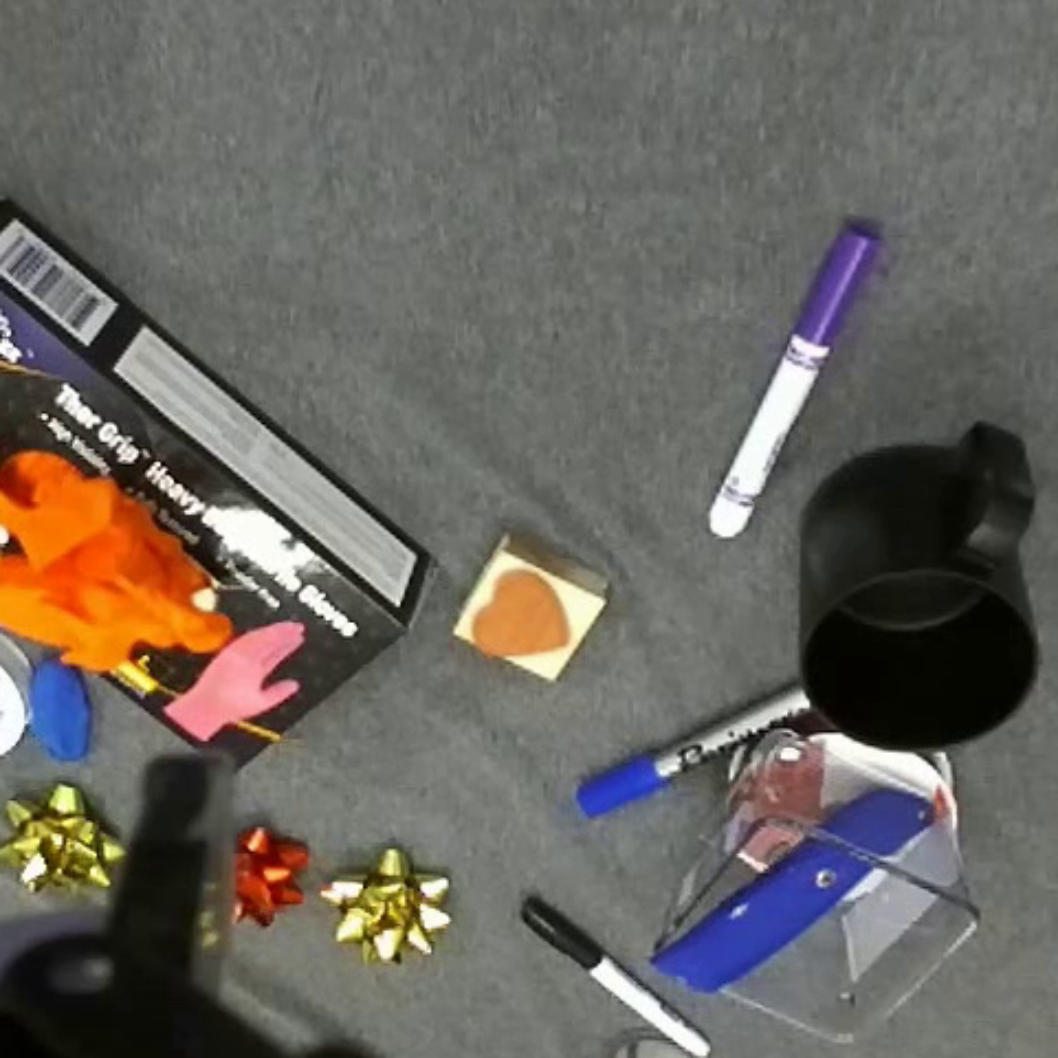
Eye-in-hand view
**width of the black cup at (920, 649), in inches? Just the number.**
3.1

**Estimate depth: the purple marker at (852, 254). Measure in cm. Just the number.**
60.6

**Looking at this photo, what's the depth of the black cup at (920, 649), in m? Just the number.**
0.651

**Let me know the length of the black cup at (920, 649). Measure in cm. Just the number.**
11.9

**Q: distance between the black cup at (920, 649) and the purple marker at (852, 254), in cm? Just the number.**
16.1

